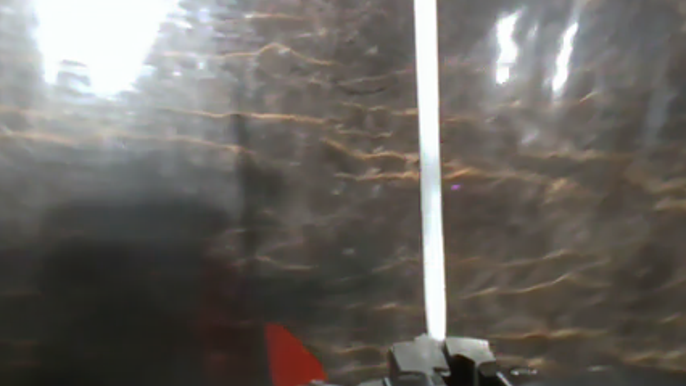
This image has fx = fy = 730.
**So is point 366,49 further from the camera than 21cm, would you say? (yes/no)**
Yes.

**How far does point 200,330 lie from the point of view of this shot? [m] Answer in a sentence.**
Point 200,330 lies at roughly 0.503m from the camera.

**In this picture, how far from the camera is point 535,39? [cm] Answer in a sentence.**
The range from the camera to point 535,39 is 55.6cm.

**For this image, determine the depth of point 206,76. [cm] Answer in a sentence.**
The camera sees point 206,76 at a depth of 48.0cm.

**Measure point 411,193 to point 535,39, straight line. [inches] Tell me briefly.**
Straight-line distance, point 411,193 to point 535,39: 5.9in.

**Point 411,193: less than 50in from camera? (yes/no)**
Yes.

